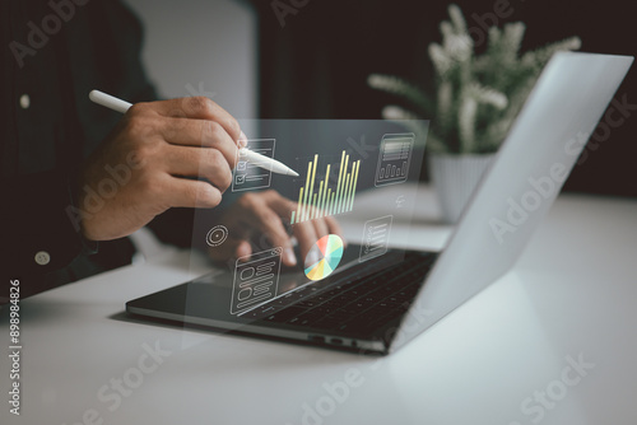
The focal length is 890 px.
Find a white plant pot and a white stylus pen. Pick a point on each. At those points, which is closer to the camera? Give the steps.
White plant pot: pixel (456, 181), depth ≈ 106.9 cm
White stylus pen: pixel (243, 152), depth ≈ 56.4 cm
Compare the depths: 56.4 < 106.9
Answer: white stylus pen
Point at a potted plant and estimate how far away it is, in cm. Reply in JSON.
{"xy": [468, 101], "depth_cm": 108.0}
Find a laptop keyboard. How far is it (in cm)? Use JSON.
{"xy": [354, 295], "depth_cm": 64.3}
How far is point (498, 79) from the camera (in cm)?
114.7
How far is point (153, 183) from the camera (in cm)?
64.4
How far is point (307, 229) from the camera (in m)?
0.607
